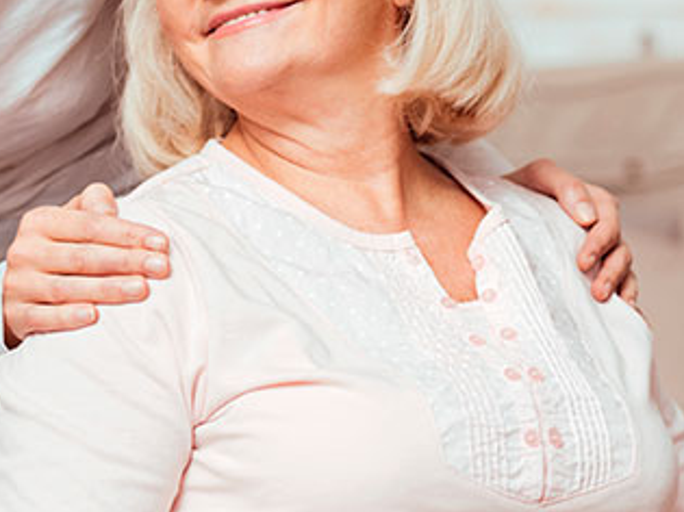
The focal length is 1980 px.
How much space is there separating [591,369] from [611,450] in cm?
8

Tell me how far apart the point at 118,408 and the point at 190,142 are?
0.36 metres

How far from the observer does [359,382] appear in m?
1.32

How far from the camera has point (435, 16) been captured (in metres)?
1.52

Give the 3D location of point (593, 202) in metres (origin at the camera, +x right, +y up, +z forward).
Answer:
(0.21, 0.04, 1.66)

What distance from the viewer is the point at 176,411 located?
131 centimetres

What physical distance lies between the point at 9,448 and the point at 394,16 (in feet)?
1.56

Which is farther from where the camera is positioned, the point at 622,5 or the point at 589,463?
the point at 622,5

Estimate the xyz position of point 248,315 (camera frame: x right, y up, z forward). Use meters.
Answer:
(-0.06, -0.04, 1.35)

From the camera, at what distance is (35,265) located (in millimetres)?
1375

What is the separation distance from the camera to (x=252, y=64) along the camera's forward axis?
1473 millimetres

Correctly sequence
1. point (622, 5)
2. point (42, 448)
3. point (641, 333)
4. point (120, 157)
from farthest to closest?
point (622, 5) → point (120, 157) → point (641, 333) → point (42, 448)

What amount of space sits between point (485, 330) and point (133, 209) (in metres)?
0.27

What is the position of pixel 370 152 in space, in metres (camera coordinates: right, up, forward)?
(0.02, 0.08, 1.54)

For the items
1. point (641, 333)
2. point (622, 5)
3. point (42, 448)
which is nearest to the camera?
point (42, 448)

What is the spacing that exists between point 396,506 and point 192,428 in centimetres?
15

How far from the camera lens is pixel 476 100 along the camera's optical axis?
62.9 inches

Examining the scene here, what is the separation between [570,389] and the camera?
1416mm

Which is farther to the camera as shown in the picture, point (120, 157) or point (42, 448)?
point (120, 157)

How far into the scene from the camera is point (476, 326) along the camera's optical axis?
56.3 inches

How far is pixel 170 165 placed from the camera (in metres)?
1.61

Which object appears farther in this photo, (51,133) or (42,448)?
(51,133)

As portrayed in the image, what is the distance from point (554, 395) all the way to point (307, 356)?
190 mm
